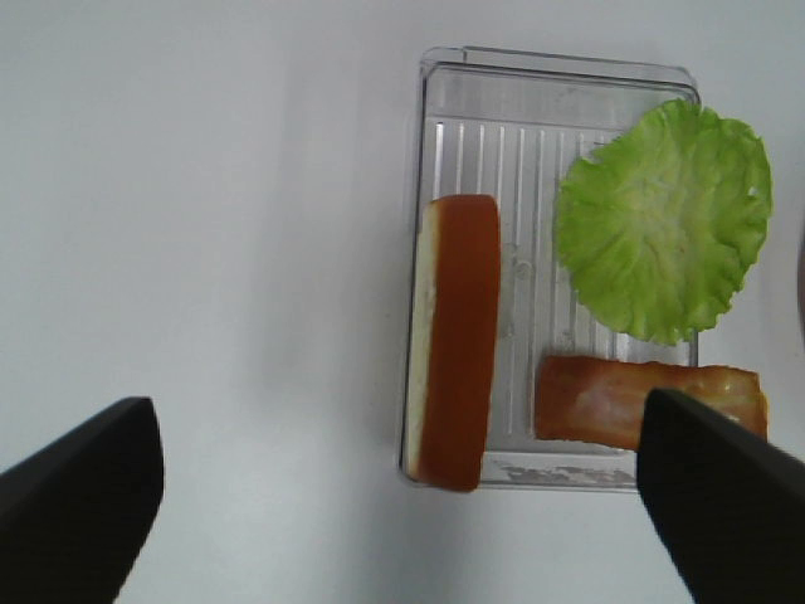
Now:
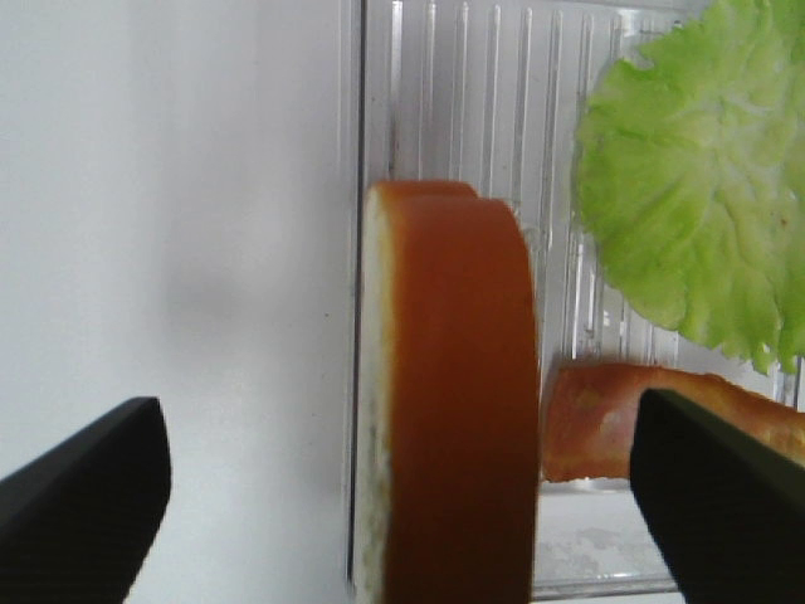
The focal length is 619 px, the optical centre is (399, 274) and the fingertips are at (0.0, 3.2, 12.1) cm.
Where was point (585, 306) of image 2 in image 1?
[563, 316]
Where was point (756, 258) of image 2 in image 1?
[669, 275]
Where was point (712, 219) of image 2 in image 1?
[643, 255]
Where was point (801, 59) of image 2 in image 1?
[685, 153]
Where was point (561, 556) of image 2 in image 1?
[543, 474]
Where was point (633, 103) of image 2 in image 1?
[589, 184]
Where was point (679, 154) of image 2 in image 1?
[620, 215]
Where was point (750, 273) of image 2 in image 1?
[666, 286]
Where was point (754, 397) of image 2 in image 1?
[674, 368]
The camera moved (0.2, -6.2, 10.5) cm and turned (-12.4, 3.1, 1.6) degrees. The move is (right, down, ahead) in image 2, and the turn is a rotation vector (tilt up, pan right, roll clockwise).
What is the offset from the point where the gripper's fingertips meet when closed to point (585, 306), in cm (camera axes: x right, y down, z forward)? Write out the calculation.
Match in image 1: (563, 316)
Lens distortion: small
Corrected for the turn = (563, 316) rotated by (12.4, -3.1, -1.6) degrees = (528, 177)
Parallax in y = 177 - 306 = -129 px
Pixels from centre = 177 - 274 = -97 px
Depth = (focal length * move down - pixels from centre * move ahead) / parallax = (619 * (-6.2) - (-97) * 10.5) / (-129) = (-3837.8 - (-1018.5)) / (-129) = -2819.3 / (-129) = 21.9 cm
Right of the camera = (x - centre x) * depth / focal length = (585 - 399) * 21.9 / 619 = 6.6 cm
Down from the camera = (y - centre y) * depth / focal length = (306 - 274) * 21.9 / 619 = 1.1 cm
From the fingertips = (right, down, depth) - fingertips = (6.6, 1.1, 21.9) - (0.0, 3.2, 12.1) = (6.6, -2.1, 9.8) cm
Is that point where the fingertips would close? no
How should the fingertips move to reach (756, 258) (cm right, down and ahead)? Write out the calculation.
Match in image 1: (669, 275)
Lens distortion: small
Corrected for the turn = (669, 275) rotated by (12.4, -3.1, -1.6) degrees = (634, 133)
Parallax in y = 133 - 258 = -125 px
Pixels from centre = 133 - 274 = -141 px
Depth = (focal length * move down - pixels from centre * move ahead) / parallax = (619 * (-6.2) - (-141) * 10.5) / (-125) = (-3837.8 - (-1480.5)) / (-125) = -2357.3 / (-125) = 18.9 cm
Right of the camera = (x - centre x) * depth / focal length = (756 - 399) * 18.9 / 619 = 10.9 cm
Down from the camera = (y - centre y) * depth / focal length = (258 - 274) * 18.9 / 619 = -0.5 cm
From the fingertips = (right, down, depth) - fingertips = (10.9, -0.5, 18.9) - (0.0, 3.2, 12.1) = (10.9, -3.7, 6.8) cm
Is that point where the fingertips would close? no
